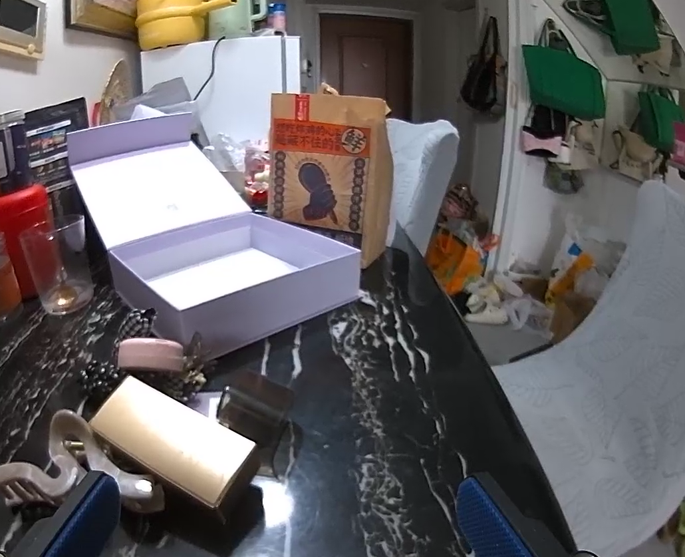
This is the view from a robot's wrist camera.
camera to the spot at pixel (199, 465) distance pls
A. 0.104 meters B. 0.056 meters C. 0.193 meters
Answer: C
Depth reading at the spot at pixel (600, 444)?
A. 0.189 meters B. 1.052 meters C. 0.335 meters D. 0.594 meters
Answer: D
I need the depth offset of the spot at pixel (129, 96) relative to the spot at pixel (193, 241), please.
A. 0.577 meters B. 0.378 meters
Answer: B
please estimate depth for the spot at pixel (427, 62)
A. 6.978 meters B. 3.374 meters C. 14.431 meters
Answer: B
